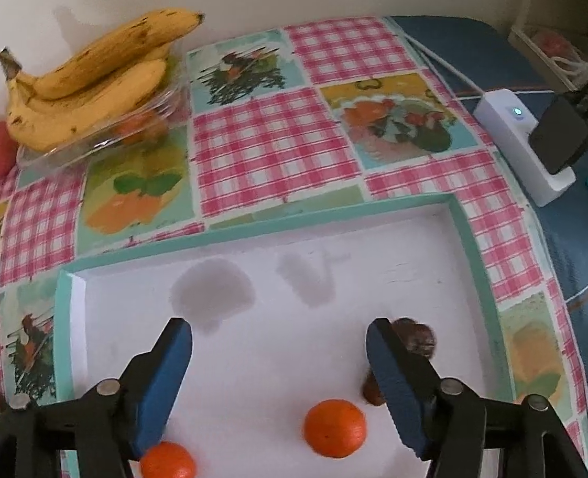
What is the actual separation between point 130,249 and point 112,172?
0.113 meters

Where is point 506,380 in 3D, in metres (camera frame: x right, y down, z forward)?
(0.132, 0.086, 0.153)

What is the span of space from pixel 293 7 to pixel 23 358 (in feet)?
1.562

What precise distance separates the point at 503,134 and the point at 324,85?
7.02 inches

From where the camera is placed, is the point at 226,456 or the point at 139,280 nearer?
the point at 226,456

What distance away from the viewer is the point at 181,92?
0.241m

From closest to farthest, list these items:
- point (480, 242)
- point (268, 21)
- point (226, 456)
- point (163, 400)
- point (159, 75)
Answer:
point (163, 400) < point (226, 456) < point (480, 242) < point (159, 75) < point (268, 21)

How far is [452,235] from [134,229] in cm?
23.8

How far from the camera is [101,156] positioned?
26.6cm

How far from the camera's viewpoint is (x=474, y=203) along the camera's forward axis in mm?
222

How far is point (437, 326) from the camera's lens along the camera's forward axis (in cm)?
19.2

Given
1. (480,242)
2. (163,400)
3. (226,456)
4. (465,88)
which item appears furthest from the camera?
(465,88)

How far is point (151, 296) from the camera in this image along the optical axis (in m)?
0.210

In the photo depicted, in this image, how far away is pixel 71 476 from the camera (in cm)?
13.5

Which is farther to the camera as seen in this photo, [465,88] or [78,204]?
[465,88]

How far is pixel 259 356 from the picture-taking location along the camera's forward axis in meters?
0.193

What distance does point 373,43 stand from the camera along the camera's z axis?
0.312m

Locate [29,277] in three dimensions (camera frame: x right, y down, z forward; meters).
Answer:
(-0.247, 0.036, 0.225)

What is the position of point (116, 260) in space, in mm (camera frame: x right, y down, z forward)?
(-125, 15, 202)

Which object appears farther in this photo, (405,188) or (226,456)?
(405,188)

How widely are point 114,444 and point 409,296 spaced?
18.9cm

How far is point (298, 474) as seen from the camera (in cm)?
16.2

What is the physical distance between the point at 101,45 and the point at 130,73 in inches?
1.67
